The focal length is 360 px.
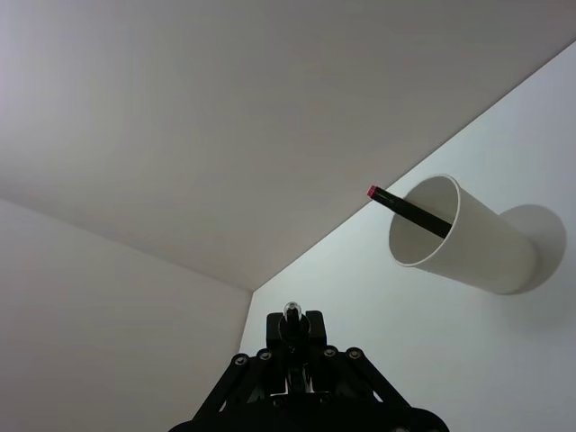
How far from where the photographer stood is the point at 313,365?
0.15 metres

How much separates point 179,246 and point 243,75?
56.9 cm

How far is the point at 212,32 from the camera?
42.5cm

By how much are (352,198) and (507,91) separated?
28.8cm

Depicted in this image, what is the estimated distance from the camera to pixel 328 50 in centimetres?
41.9

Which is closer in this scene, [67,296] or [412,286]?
[412,286]

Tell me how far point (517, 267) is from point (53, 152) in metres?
0.76

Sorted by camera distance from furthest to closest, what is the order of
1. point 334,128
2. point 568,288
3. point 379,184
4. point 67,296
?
point 67,296, point 379,184, point 334,128, point 568,288

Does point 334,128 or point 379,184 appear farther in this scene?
point 379,184

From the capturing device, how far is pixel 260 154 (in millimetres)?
587

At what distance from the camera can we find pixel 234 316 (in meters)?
1.00

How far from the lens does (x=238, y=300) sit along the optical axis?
1026 millimetres

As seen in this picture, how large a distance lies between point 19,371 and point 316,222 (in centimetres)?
72.8

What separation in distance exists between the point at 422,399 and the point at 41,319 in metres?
0.85

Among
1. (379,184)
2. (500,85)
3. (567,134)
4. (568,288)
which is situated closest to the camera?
(568,288)

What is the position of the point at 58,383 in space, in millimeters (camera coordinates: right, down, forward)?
(-516, 379, 794)

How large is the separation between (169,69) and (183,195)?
29.6cm

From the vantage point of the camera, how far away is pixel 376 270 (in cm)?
52.7

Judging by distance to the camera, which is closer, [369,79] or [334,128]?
[369,79]

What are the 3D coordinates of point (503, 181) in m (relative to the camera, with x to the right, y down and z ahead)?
(0.232, -0.037, 0.375)

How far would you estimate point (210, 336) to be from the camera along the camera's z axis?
959 mm

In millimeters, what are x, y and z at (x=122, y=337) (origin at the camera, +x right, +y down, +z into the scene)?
(-407, 301, 876)

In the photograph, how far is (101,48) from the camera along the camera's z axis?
0.47 metres
